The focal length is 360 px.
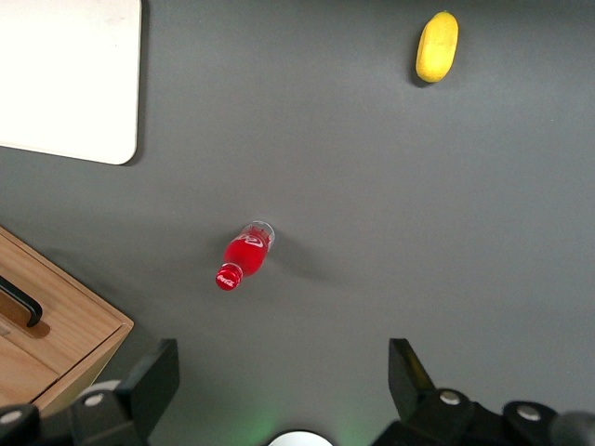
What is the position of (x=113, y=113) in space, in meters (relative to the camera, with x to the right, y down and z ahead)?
(-0.297, -0.174, 0.562)

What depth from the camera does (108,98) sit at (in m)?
0.558

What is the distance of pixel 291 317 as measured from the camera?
0.633m

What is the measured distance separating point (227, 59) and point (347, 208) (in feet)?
0.959

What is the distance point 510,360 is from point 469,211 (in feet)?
0.949

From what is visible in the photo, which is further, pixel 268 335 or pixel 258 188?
pixel 268 335

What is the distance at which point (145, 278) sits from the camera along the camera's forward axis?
2.075 ft

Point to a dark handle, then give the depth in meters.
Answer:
(20, 301), 0.501 meters

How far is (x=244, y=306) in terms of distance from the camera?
633mm

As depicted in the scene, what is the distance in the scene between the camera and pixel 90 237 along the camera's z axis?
61.9 centimetres

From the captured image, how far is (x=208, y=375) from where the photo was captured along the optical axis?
0.675 m

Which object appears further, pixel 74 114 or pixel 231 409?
pixel 231 409

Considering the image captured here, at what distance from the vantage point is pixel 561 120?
0.529m

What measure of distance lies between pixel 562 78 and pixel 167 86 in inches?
23.11

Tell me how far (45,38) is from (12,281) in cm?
37.7

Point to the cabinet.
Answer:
[56,345]

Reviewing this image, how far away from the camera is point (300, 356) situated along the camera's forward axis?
0.651 meters

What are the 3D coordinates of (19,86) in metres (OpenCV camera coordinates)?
(-0.446, -0.216, 0.560)

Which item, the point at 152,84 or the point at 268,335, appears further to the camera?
the point at 268,335
